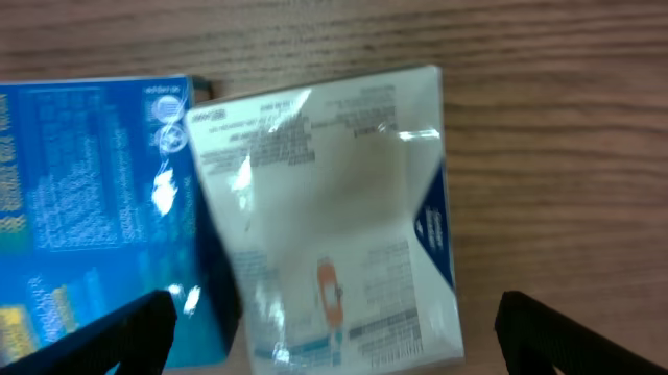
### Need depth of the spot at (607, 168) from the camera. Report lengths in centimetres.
15.5

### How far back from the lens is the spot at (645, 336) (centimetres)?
17.7

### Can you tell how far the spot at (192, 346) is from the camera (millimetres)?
131

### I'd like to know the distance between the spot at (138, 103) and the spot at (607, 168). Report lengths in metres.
0.197

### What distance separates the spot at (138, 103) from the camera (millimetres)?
111

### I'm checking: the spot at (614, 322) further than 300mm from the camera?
No

